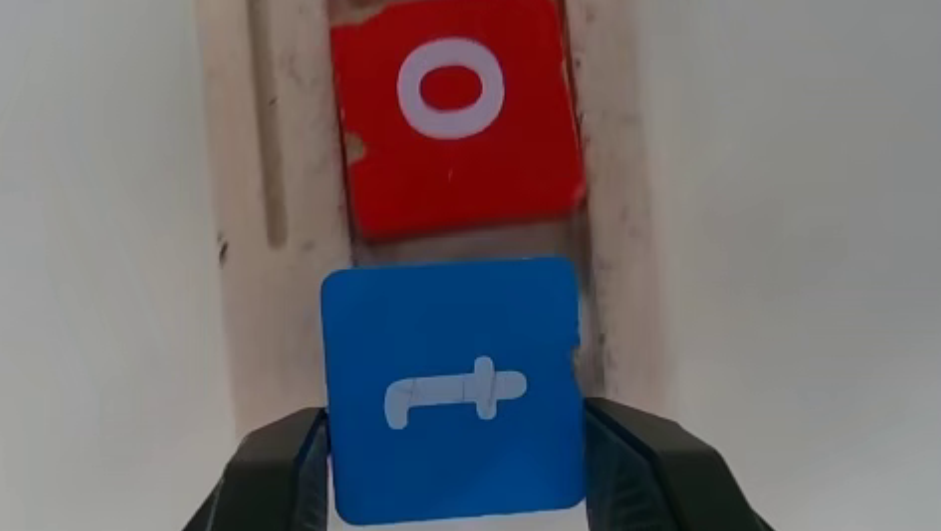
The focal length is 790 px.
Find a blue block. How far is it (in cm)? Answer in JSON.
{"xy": [455, 400], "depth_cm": 9.3}
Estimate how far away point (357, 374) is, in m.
0.093
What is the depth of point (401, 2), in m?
0.109
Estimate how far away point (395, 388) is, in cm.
9.3
